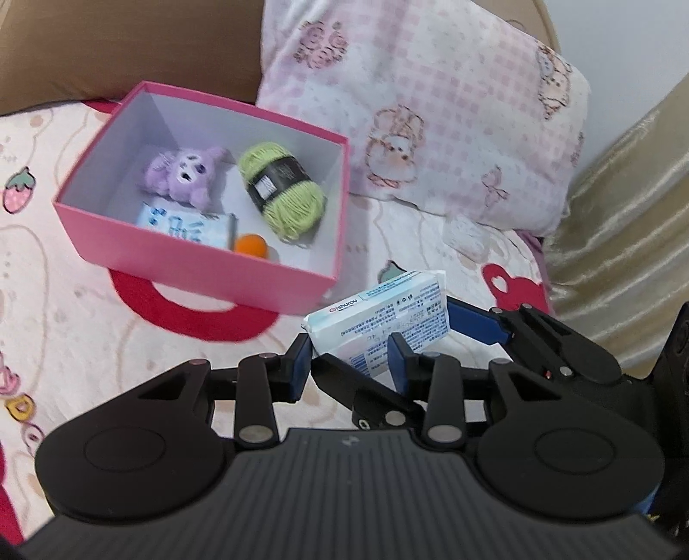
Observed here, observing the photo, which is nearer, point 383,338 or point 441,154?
point 383,338

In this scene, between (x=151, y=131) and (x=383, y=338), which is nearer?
(x=383, y=338)

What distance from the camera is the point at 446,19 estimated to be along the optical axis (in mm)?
363

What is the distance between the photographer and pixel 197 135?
1.237ft

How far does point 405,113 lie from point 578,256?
2.525ft

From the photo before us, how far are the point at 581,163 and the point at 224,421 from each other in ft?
3.536

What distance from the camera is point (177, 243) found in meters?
0.243

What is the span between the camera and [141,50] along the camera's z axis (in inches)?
12.75

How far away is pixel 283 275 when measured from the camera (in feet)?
0.920

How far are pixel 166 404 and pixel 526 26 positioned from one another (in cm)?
73.1

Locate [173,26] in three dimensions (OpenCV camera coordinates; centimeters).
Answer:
(-25.5, -34.8, 31.8)

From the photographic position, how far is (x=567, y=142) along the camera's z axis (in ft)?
1.635

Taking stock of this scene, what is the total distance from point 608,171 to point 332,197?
2.944 feet

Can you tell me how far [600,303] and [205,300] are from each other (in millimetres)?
917

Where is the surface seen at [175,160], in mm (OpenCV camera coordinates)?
(-216, -131, 346)

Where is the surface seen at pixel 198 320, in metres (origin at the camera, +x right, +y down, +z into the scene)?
(-0.159, 0.059, 0.313)

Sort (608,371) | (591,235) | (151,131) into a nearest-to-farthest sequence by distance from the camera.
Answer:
(608,371) < (151,131) < (591,235)

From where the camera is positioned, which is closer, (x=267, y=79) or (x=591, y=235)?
(x=267, y=79)

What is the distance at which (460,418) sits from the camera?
65mm

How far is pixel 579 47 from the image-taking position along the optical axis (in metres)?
0.465

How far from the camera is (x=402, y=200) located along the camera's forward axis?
527mm

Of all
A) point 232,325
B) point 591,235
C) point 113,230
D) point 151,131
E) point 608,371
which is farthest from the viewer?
point 591,235

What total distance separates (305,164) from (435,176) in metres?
0.215
